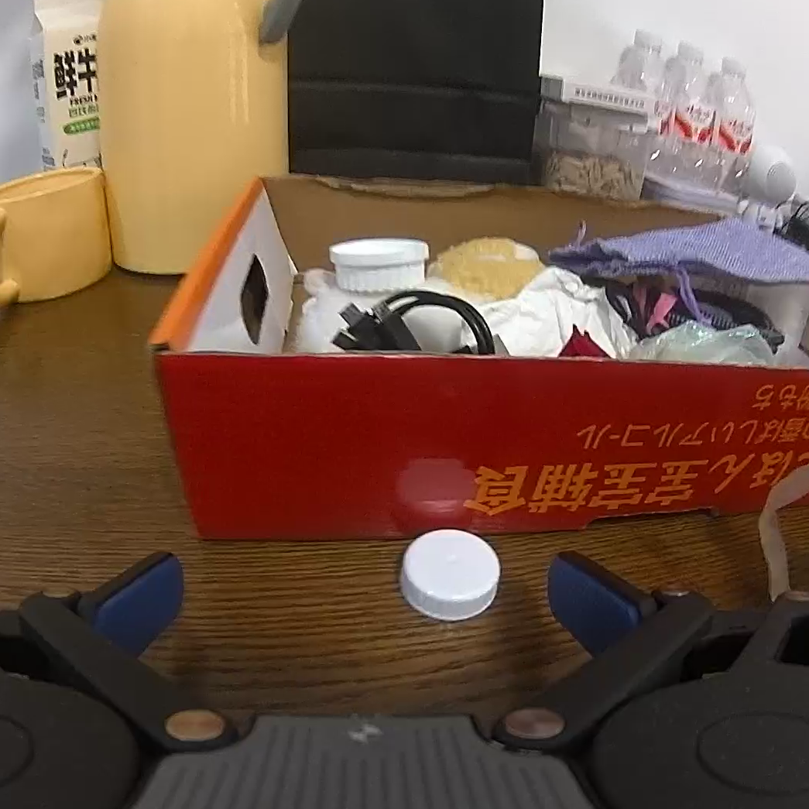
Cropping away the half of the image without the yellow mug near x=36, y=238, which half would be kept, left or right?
left
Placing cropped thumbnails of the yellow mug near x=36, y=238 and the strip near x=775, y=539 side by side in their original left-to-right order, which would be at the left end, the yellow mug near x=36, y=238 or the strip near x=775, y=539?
the yellow mug
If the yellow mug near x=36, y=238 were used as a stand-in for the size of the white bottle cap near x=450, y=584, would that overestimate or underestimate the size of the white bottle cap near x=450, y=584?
overestimate
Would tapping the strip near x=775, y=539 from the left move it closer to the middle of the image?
no
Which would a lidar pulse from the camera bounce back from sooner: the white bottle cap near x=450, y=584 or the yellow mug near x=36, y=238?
the white bottle cap
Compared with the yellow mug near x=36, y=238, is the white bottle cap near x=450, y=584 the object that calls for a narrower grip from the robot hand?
yes
